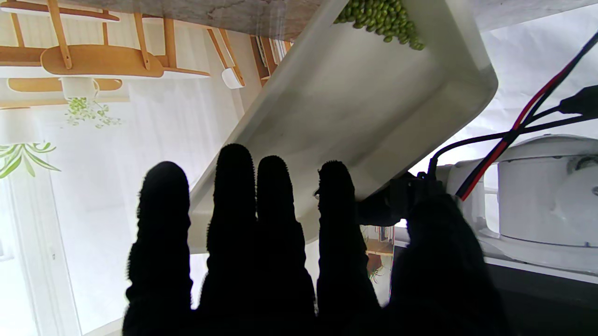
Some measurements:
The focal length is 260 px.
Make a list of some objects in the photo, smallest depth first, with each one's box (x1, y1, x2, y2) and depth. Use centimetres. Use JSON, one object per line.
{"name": "green potted plant", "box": [0, 142, 60, 179], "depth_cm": 36.0}
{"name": "white plant pot", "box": [0, 108, 43, 145], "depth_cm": 36.8}
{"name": "white plant pot", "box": [60, 77, 99, 101], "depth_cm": 40.9}
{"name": "green potted plant", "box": [65, 97, 122, 129], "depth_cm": 41.1}
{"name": "white plant pot", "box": [222, 68, 243, 89], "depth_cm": 57.9}
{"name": "wooden shelf", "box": [249, 35, 270, 86], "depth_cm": 63.9}
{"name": "wooden shelf", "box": [260, 37, 278, 76], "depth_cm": 65.7}

